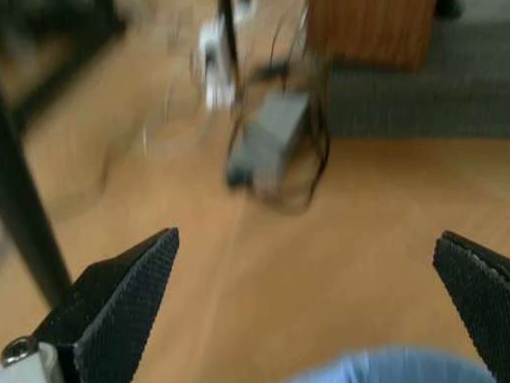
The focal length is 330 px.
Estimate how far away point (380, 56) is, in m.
0.800
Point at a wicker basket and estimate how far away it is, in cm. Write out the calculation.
Pixel: (379, 30)
Opposite edges: (308, 32), (430, 32)
Span in pixels = 430 - 308 = 122 px
Actual span ~ 28.8 cm
Distance = focal length * actual span / span in pixels = 330 * 28.8 / 122 = 77.9 cm
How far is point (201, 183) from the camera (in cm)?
83.0
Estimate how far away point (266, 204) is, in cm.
75.2
